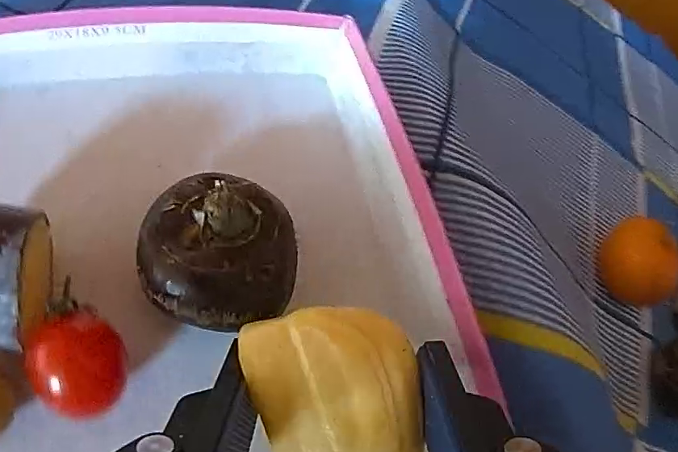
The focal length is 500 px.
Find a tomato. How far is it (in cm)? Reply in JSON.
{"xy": [75, 363], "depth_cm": 9.7}
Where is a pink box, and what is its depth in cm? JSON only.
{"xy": [406, 153], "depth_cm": 14.9}
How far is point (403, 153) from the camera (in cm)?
15.0
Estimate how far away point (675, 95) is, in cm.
33.1
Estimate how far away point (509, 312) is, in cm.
14.7
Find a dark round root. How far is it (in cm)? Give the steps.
Location: (216, 250)
Endpoints: (137, 240), (297, 264)
Size in the image = √((297 − 137)² + (264 − 240)²) = 162 px
True size ≈ 4.2 cm
Depth = focal length × true size / size in the image = 500 × 4.2 / 162 = 13.0 cm
